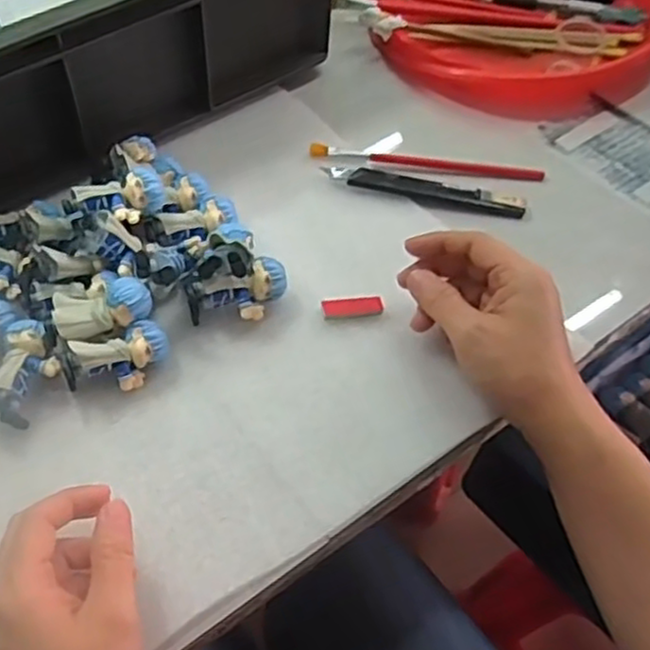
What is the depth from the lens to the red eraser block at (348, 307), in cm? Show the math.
Edges: (322, 311), (383, 305)
Real span across the view ~ 3.9 cm
Span in pixels = sqrt((383 - 322)**2 + (311 - 305)**2) = 61 px
Focal length ~ 710 px
Depth = focal length * real span / span in pixels = 710 * 3.9 / 61 = 45.4 cm
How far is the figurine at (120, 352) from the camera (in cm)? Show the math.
Edges: (61, 369), (168, 349)
Real span across the view ~ 6.3 cm
Span in pixels = sqrt((168 - 61)**2 + (369 - 349)**2) = 109 px
Depth = focal length * real span / span in pixels = 710 * 6.3 / 109 = 41.0 cm
